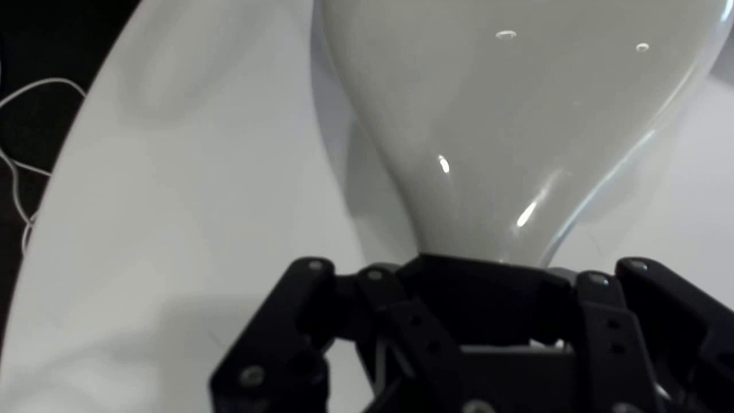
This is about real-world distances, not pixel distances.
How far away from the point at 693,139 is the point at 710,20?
0.052 m

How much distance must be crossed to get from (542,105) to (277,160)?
0.120 meters

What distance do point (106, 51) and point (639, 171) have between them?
1.109m

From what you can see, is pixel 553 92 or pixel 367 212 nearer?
pixel 553 92

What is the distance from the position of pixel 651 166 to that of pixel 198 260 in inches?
8.72

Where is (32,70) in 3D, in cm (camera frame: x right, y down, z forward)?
(-77.7, -31.7, 96.8)

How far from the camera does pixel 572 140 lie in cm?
17.4

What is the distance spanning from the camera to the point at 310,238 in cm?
20.3

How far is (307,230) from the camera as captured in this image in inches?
7.97

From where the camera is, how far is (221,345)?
206 millimetres

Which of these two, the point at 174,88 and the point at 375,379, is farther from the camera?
the point at 174,88

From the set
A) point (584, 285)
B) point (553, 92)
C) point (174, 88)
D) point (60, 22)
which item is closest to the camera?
point (584, 285)

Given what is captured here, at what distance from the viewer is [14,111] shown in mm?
972

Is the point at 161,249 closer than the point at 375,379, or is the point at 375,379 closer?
the point at 375,379

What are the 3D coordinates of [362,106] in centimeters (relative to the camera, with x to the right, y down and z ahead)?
(-0.4, -4.5, 18.5)

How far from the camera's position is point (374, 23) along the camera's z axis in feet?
0.601

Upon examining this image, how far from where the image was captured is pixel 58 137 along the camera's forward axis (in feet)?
3.190

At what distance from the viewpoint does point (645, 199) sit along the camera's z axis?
7.92 inches

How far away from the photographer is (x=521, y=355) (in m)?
0.094

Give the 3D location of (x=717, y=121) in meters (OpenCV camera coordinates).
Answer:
(0.163, -0.041, 0.198)

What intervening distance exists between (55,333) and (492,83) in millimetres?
233

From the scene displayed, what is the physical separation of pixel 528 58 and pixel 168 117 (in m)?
0.163

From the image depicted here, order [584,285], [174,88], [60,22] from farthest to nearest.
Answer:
[60,22] > [174,88] > [584,285]
